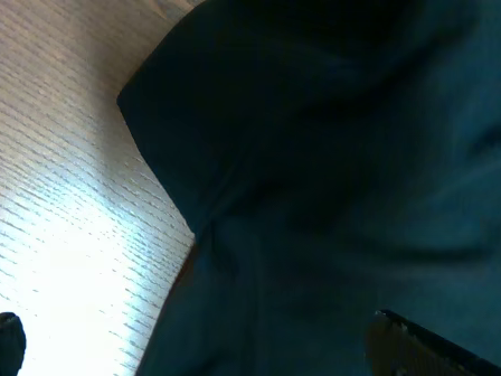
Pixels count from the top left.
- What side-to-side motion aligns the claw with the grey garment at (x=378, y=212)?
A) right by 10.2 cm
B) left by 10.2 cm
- A
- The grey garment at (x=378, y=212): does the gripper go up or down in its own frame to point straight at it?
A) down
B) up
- A
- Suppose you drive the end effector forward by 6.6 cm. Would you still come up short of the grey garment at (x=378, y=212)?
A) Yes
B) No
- A
